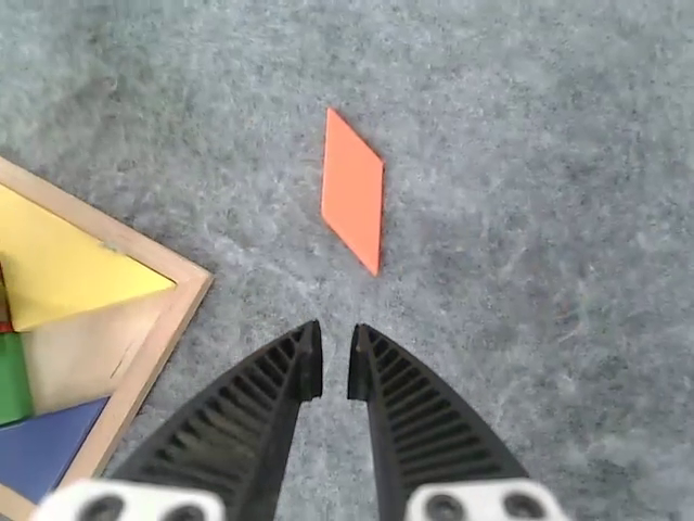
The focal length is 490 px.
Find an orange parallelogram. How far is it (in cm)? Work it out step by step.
Pixel: (352, 205)
Endpoints: (321, 190), (383, 193)
Size in pixels = sqrt((383 - 321)^2 + (193 - 190)^2) = 62 px
Physical size ≈ 2.6 cm
Distance = focal length * physical size / size in pixels = 490 * 2.6 / 62 = 20.5 cm
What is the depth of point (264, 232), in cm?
21.3
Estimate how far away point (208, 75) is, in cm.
22.5
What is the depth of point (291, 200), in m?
0.215
